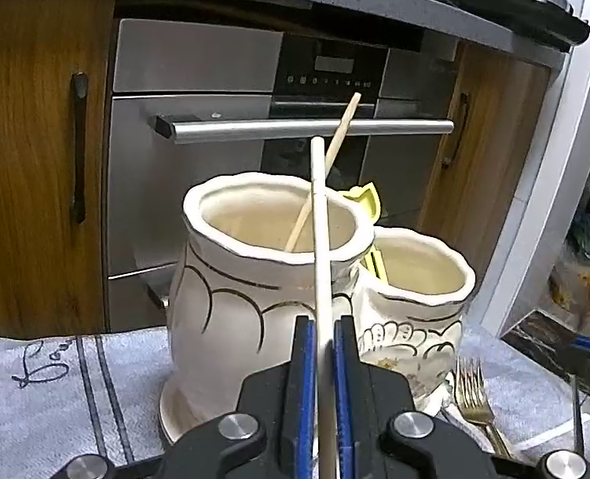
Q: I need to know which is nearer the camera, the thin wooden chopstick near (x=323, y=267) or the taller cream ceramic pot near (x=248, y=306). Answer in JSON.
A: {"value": "thin wooden chopstick"}
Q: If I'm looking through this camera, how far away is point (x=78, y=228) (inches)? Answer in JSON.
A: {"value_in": 18.8}
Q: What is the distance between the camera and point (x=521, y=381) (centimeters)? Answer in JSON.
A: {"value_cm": 35.9}
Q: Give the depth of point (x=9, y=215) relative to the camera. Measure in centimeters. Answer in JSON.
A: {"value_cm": 41.9}
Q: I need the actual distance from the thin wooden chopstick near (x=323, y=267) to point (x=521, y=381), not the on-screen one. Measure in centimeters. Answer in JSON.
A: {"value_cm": 30.1}
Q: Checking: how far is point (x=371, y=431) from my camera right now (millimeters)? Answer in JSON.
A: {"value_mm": 83}
